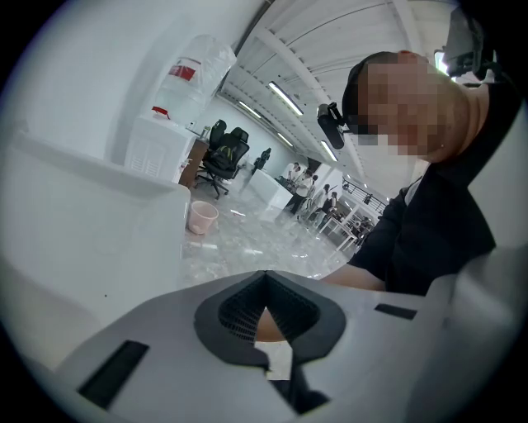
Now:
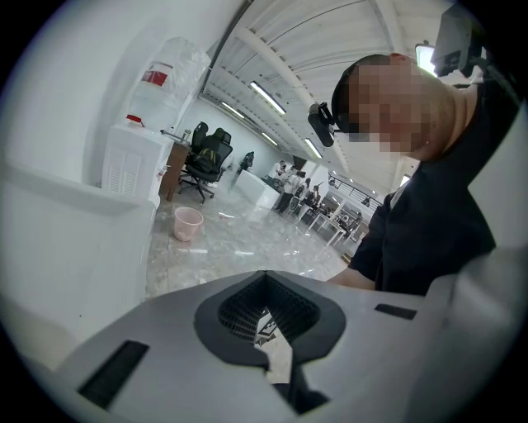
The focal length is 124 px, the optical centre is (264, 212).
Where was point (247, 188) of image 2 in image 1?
[260, 188]
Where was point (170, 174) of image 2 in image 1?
[190, 168]
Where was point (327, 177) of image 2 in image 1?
[341, 181]
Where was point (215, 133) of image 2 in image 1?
[233, 131]
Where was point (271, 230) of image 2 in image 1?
[282, 231]
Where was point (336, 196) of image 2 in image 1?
[349, 201]
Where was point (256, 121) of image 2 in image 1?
[272, 122]
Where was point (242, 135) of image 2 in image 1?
[258, 135]
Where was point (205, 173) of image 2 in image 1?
[222, 169]
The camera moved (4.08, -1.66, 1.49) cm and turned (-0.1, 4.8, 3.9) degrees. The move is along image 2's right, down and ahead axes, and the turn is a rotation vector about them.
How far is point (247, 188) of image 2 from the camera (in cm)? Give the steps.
In image 1: (260, 188)
Lens distortion: small
With the camera's turn undone = (260, 188) rotated by (0.1, -4.8, -3.9) degrees = (248, 188)
Shift in x = 248 - 247 = 1 px, too small to triangulate
Depth ~ 385.1 cm
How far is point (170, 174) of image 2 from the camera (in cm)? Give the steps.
In image 1: (190, 168)
Lens distortion: too large to triangulate
Depth ~ 116.4 cm
